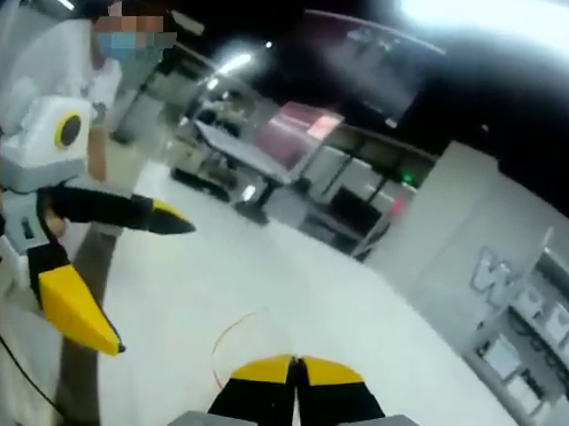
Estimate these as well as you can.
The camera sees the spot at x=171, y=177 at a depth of 53cm.
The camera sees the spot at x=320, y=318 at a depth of 37cm.
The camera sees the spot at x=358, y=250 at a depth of 290cm.
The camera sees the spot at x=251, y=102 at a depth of 418cm.
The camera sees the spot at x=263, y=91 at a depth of 417cm.
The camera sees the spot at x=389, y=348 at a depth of 41cm.
